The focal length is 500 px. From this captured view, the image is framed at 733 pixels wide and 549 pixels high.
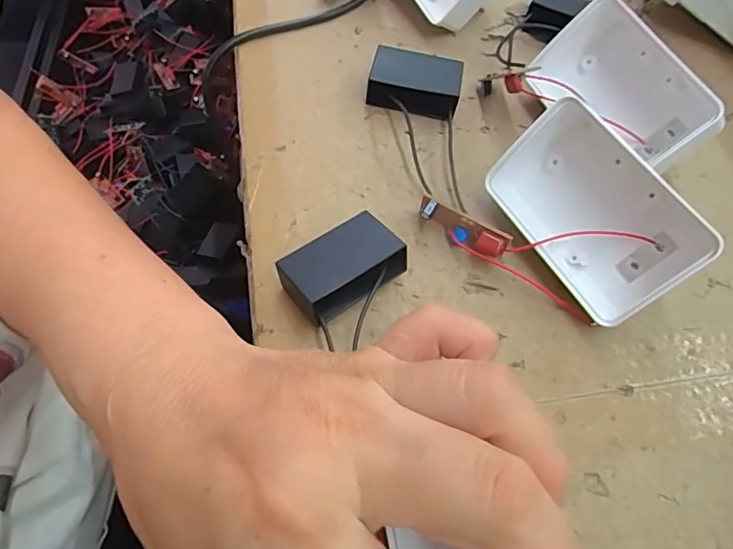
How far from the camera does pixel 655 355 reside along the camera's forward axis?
0.220 metres

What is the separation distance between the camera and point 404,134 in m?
0.269

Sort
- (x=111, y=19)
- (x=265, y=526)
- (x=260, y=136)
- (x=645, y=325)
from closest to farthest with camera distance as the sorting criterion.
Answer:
(x=265, y=526) < (x=645, y=325) < (x=260, y=136) < (x=111, y=19)

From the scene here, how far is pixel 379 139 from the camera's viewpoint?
26.7 centimetres

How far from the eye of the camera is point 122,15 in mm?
680

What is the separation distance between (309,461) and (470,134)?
213 mm

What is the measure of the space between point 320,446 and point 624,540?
0.462ft

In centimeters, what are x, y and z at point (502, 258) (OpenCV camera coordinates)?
(6.3, -0.7, 23.4)

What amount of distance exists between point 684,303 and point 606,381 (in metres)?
0.059

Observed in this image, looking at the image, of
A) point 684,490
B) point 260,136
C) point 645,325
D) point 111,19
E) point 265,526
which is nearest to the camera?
point 265,526

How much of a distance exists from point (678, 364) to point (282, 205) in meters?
0.192

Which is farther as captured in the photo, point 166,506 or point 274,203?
point 274,203

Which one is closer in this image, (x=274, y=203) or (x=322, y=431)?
(x=322, y=431)

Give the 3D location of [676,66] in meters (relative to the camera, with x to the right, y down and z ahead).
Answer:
(0.143, -0.097, 0.232)

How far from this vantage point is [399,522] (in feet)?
0.371

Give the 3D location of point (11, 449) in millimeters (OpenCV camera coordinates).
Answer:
(-165, 81, 232)

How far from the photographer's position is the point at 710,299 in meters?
0.235

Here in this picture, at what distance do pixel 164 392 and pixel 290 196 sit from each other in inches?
5.00

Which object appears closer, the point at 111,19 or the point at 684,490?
the point at 684,490

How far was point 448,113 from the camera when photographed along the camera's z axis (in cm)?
27.0

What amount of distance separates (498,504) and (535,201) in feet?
0.578

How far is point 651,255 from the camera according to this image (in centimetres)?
21.9

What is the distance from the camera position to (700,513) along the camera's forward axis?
19.1 cm
